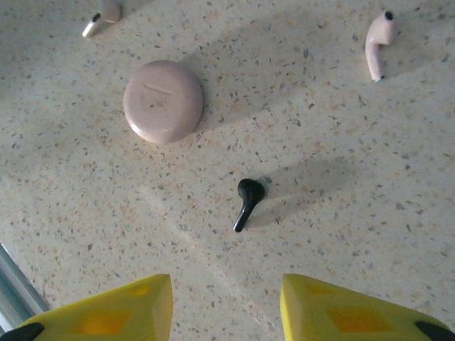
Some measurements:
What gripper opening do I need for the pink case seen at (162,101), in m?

That'd be about 0.048 m.

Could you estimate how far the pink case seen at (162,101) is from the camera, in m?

Somewhere near 0.182 m.

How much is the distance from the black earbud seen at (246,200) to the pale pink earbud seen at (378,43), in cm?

I get 10.7 cm.

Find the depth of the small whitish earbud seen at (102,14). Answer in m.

Approximately 0.200 m.

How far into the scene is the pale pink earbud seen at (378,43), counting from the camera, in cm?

16.0 cm, roughly.

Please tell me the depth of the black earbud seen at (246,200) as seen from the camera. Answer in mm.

Close to 181 mm.

